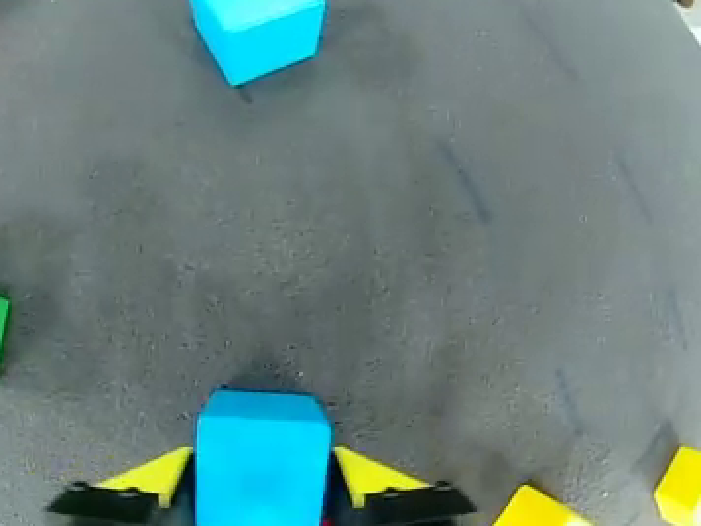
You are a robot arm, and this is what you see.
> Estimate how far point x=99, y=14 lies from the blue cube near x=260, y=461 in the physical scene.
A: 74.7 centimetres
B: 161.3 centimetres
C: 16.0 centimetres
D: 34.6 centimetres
C
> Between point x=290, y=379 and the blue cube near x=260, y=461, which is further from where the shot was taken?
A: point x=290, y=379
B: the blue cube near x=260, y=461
A
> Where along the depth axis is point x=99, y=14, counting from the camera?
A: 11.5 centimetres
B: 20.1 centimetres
A
